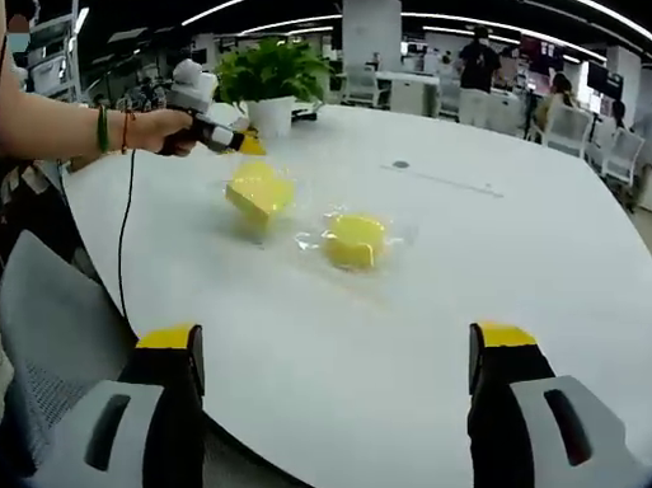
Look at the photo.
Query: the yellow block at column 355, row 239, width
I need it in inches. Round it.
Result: 3
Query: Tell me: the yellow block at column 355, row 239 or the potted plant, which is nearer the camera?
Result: yellow block
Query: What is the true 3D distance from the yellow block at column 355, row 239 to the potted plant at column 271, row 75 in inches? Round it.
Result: 22
